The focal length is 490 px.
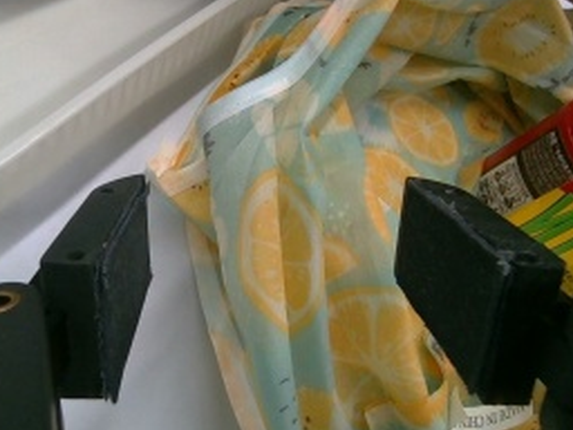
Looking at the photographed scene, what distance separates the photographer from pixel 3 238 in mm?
154

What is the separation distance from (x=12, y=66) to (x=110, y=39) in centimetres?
4.6

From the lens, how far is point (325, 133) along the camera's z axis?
16.5 cm

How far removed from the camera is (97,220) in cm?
8.0

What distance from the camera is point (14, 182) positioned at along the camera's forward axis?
146 mm

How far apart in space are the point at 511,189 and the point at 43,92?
21.5cm

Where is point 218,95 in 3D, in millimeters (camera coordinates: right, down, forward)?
(-27, -47, 189)

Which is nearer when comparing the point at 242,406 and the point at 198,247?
the point at 242,406

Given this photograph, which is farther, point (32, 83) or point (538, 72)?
point (538, 72)

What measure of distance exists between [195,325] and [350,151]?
0.266ft

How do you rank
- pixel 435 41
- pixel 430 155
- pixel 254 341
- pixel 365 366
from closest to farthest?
pixel 254 341, pixel 365 366, pixel 435 41, pixel 430 155

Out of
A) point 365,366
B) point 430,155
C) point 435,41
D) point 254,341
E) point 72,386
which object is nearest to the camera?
point 72,386

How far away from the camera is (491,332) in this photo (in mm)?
79

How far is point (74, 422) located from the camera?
0.143 meters

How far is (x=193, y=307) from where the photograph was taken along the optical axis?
0.572 ft

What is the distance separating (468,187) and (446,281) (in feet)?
0.610

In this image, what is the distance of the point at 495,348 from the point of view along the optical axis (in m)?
0.079

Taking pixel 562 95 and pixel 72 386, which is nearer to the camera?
pixel 72 386

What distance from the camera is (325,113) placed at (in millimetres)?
169

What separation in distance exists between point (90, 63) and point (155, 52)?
0.047 meters

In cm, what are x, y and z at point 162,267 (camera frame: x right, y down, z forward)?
(-4.6, 1.9, 17.7)

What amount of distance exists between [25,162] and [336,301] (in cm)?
10.5

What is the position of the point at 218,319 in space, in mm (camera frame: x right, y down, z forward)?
(-21, 32, 149)
